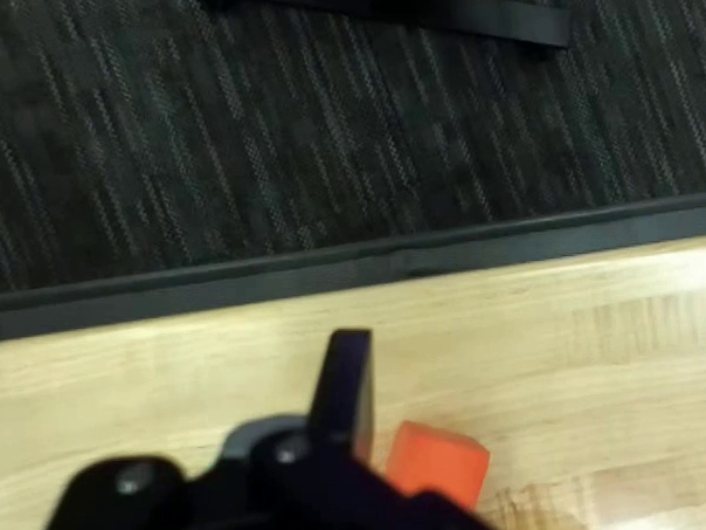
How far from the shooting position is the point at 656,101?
4.722 feet

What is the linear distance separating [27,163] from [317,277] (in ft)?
1.552

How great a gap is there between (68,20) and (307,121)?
15.28 inches

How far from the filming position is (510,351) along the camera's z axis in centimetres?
41.0

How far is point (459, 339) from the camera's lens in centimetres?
40.9

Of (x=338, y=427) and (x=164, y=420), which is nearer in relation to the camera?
(x=338, y=427)

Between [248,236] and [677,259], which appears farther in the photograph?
[248,236]

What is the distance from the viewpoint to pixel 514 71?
1426 millimetres

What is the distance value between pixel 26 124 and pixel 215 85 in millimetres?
289

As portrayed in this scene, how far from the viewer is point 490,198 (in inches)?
56.29

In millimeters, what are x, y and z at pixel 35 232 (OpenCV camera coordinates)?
(-484, -50, 1390)

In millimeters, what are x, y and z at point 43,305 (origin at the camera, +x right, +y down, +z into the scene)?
(-469, 63, 1382)

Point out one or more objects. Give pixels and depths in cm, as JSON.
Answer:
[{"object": "wooden table", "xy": [593, 346], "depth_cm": 41.3}, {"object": "red block", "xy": [437, 461], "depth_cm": 36.4}]

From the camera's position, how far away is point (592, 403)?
41.1 centimetres

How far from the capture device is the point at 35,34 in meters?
1.373

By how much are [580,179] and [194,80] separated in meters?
0.654

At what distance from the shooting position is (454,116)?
1.422 meters

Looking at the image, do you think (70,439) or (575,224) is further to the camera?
(575,224)
